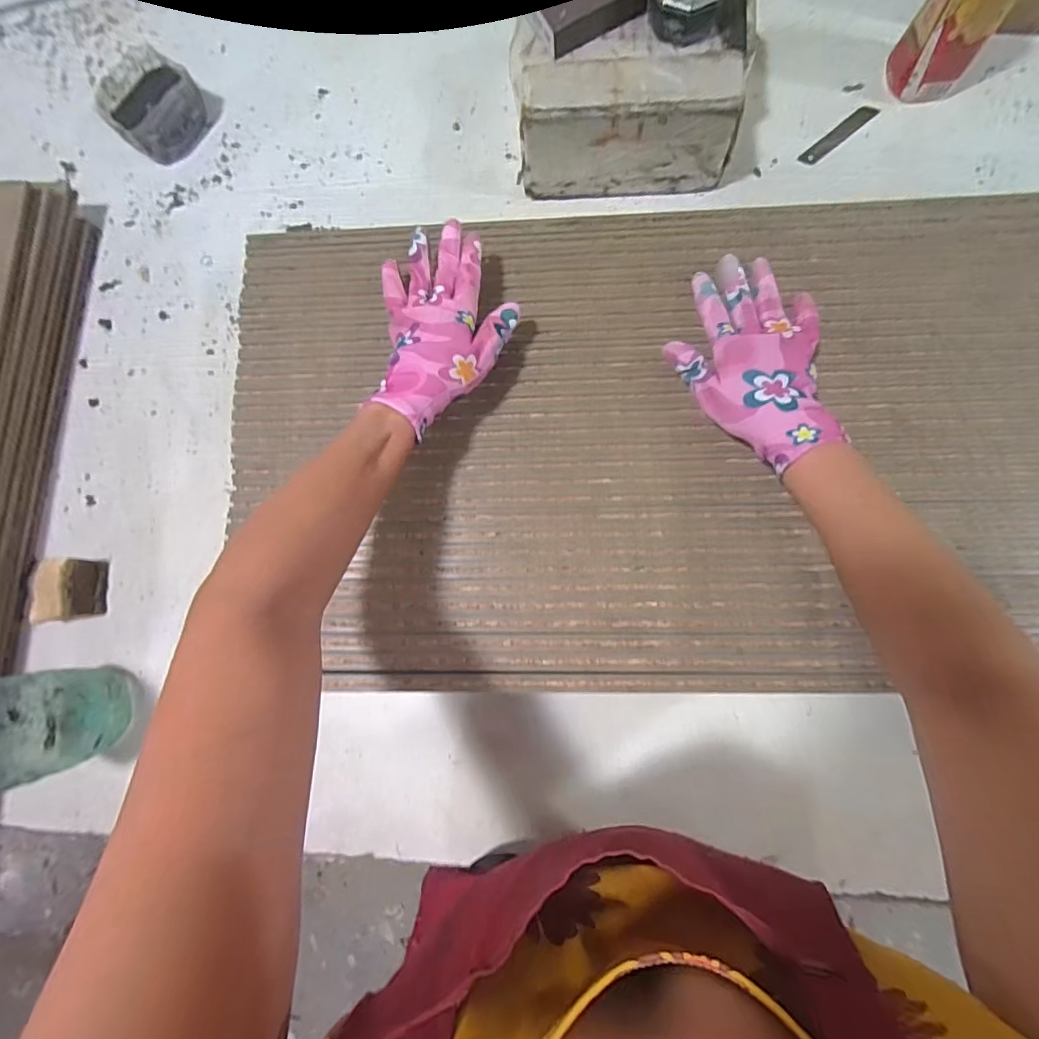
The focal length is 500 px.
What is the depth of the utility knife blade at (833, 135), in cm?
54.5
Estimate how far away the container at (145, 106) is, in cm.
58.4
